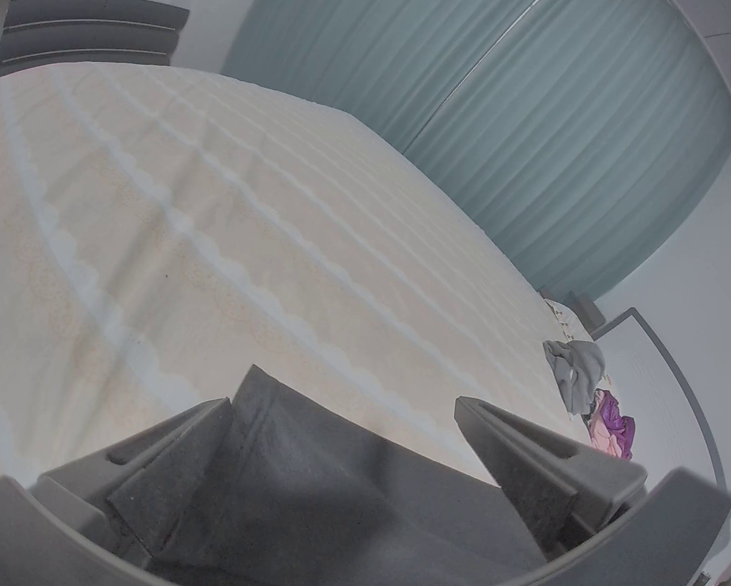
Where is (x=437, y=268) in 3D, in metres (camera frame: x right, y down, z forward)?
(0.111, -0.037, 0.369)

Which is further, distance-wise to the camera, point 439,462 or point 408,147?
point 408,147

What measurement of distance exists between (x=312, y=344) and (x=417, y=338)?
0.369 ft

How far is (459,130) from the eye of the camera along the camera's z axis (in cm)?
121.1

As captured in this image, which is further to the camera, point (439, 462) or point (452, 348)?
point (452, 348)

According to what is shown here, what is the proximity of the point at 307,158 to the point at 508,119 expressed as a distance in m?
1.420

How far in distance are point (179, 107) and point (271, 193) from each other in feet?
0.654

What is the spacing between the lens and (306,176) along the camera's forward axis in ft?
0.937

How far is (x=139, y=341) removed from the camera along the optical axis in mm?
86

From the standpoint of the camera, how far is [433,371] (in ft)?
0.695

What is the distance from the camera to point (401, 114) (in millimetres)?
1247

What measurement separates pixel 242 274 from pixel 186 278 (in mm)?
37

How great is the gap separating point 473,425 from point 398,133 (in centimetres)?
159.5

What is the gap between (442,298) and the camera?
314mm

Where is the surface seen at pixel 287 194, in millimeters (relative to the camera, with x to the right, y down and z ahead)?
(-80, -102, 234)

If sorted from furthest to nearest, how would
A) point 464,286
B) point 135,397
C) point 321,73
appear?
point 321,73 > point 464,286 > point 135,397

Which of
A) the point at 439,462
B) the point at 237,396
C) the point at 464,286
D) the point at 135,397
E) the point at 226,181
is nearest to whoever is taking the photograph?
the point at 135,397

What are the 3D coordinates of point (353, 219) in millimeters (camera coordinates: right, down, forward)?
(-14, -90, 292)

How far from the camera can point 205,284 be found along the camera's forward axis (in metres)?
0.126

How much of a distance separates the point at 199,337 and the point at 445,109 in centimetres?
160.9

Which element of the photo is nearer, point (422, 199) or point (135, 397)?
point (135, 397)

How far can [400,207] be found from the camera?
43.7 centimetres

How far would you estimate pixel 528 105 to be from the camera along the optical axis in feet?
3.338
